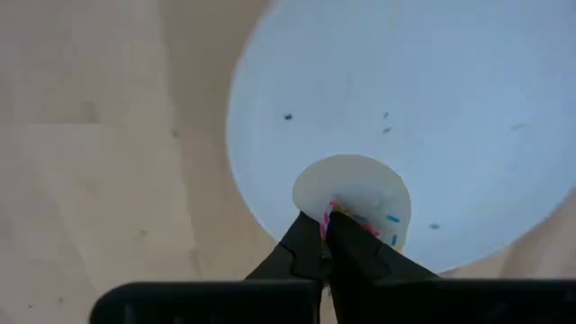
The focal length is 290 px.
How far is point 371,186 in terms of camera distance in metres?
0.102

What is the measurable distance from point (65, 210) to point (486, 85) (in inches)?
11.71

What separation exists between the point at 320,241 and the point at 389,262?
0.020 meters

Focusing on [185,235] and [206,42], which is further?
[185,235]

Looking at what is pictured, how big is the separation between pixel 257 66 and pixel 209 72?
0.031 m

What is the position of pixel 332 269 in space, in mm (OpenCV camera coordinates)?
(12, 30, 85)

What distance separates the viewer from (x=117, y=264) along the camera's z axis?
246 mm

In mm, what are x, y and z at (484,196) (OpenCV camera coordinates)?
(131, 21, 195)

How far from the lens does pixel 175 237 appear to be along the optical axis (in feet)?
0.759

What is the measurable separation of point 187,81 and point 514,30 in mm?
177

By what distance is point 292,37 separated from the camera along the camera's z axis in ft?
0.487

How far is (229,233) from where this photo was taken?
0.229 meters

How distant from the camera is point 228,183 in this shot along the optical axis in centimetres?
20.5

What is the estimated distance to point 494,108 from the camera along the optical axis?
167mm

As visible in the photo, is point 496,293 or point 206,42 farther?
point 206,42

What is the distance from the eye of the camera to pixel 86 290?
0.265 meters

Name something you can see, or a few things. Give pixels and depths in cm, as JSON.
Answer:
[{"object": "tiny pale pink donut", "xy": [353, 198], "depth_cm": 10.1}]
